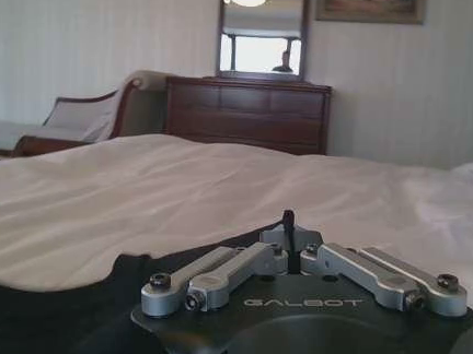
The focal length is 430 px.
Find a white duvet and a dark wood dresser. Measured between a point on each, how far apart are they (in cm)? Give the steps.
White duvet: at (45, 223), depth ≈ 56.2 cm
Dark wood dresser: at (276, 115), depth ≈ 293.9 cm
Gap across the image ≈ 45.0 cm
Depth gap = 293.9 - 56.2 = 237.7 cm
Straight-line distance = sqrt(gap across the image^2 + depth gap^2) = sqrt(45.0^2 + 237.7^2) = 241.9 cm
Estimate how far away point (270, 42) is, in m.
3.360
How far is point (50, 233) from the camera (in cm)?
52.0
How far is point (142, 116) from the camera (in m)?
3.068
